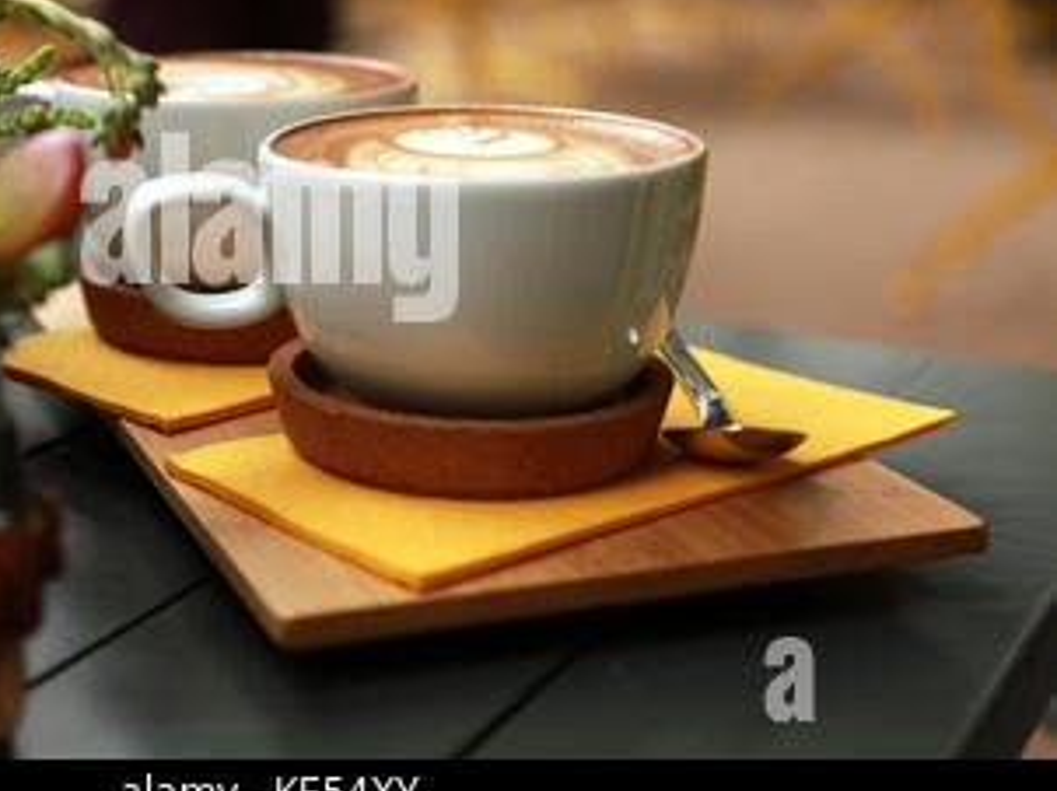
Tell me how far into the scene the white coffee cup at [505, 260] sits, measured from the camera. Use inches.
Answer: 22.8 in, roughly.
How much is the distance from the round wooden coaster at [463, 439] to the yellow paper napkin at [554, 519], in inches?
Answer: Roughly 1.1 in in a straight line.
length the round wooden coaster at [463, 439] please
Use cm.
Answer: It's 8.6 cm long.
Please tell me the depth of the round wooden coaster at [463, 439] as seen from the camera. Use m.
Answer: The depth is 0.590 m.
